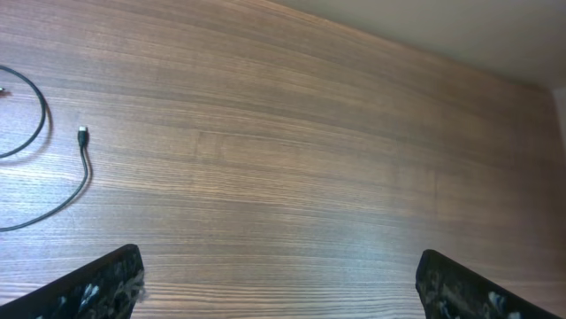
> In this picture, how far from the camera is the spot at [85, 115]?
Around 15.7in
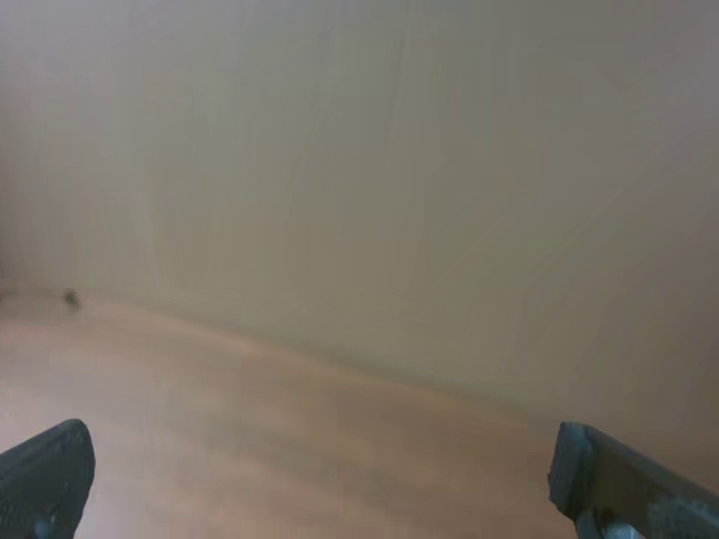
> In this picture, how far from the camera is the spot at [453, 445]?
Around 22.3in
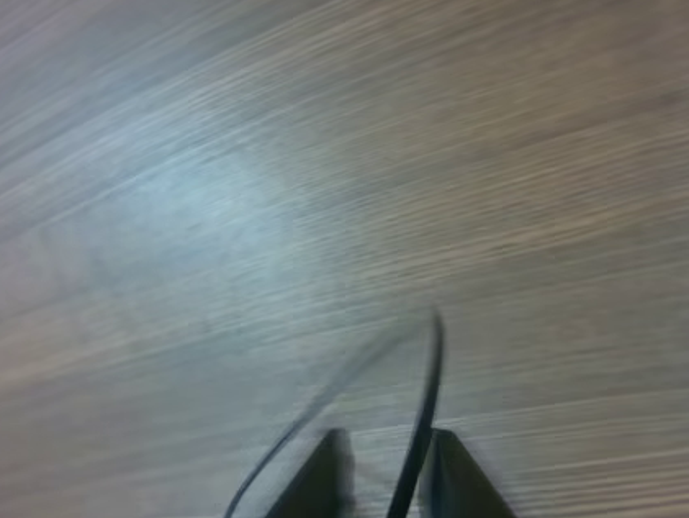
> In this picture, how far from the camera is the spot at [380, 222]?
Around 11.4in
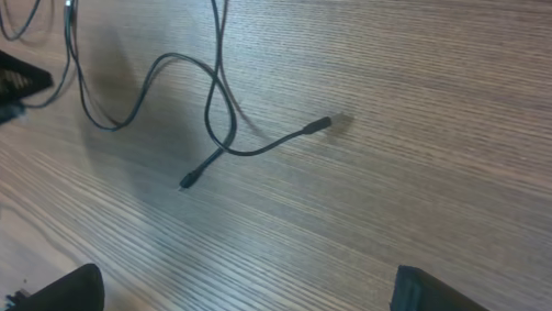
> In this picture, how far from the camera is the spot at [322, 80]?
Around 11.2in
